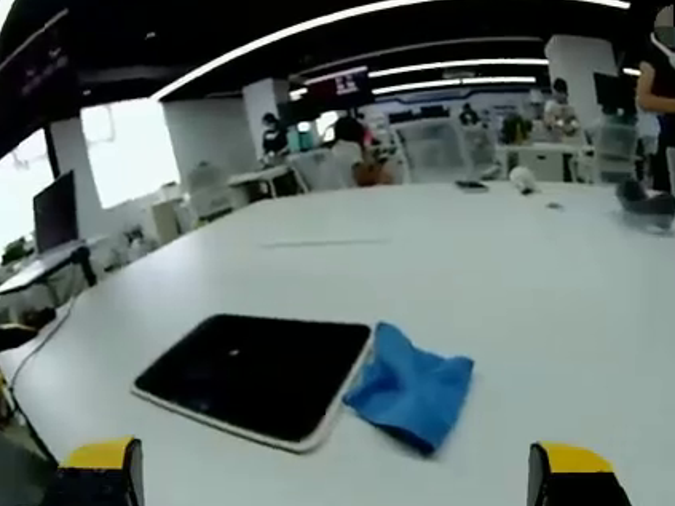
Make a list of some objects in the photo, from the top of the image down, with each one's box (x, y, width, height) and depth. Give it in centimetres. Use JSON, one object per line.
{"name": "white office chair", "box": [393, 118, 81, 66], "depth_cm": 168.3}
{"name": "white office chair", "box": [507, 145, 56, 37], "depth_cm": 222.3}
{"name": "white office chair", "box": [292, 148, 62, 45], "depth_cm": 231.0}
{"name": "white office chair", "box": [185, 161, 51, 62], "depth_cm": 367.5}
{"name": "white toy", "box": [509, 166, 29, 29], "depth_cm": 81.0}
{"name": "black computer monitor", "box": [34, 171, 46, 83], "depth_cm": 83.5}
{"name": "black tablet", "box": [134, 314, 238, 138], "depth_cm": 28.8}
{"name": "blue cloth", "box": [343, 322, 131, 133], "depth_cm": 21.4}

